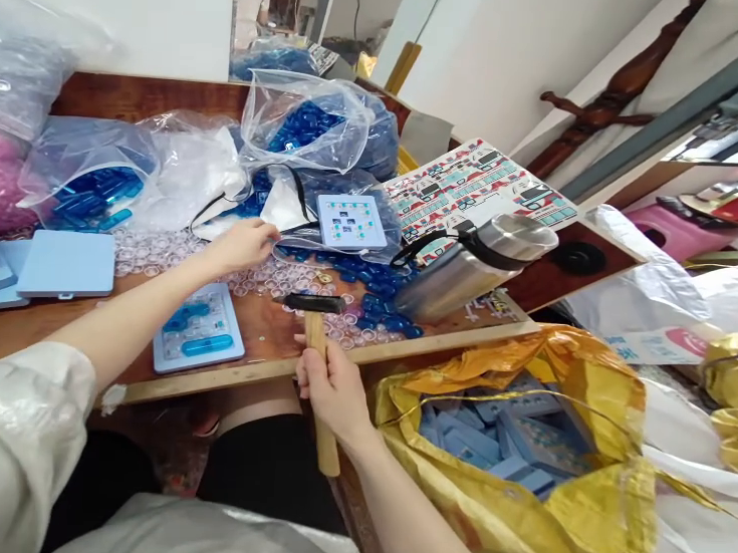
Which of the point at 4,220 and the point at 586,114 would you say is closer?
the point at 4,220

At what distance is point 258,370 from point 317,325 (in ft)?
0.36

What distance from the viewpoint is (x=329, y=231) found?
49.4 centimetres

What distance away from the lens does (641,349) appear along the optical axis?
1.41m

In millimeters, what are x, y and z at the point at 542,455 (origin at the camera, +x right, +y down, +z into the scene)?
(248, 356, 652)

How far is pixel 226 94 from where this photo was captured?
1.881ft

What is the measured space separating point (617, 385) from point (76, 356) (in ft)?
2.19

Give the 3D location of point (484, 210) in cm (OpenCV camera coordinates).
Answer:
(16.7, -13.7, 53.0)

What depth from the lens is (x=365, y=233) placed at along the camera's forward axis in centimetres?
51.4

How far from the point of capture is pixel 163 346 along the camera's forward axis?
0.33 meters

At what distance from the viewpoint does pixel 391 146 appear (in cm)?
56.1

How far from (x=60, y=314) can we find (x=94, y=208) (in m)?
0.23

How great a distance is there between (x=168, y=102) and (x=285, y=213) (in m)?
0.44

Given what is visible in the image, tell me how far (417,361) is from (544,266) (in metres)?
0.27

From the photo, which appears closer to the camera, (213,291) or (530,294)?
(213,291)

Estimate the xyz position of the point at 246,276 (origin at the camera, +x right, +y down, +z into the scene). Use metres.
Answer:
(-0.179, 0.002, 0.448)

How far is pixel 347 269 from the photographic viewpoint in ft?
1.74

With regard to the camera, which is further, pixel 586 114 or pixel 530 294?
pixel 586 114

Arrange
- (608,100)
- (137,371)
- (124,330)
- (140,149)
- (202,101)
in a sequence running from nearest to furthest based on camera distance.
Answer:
(124,330) < (137,371) < (140,149) < (202,101) < (608,100)

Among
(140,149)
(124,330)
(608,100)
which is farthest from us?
(608,100)

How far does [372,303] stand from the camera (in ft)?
1.65

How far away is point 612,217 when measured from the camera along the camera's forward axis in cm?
127.4

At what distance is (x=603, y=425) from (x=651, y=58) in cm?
86.1
